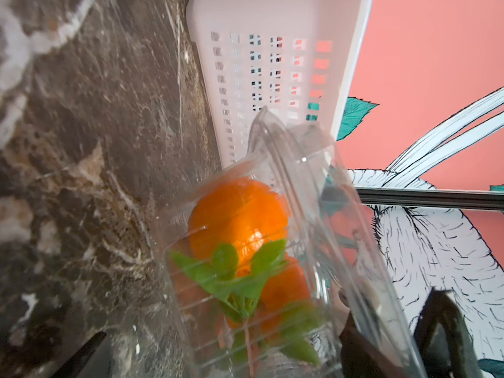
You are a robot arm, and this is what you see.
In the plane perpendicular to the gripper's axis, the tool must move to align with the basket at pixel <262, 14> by 25 millimeters right and 102 millimeters up.
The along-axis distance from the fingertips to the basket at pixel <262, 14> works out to 139 millimeters.
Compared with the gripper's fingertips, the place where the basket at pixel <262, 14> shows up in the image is higher.
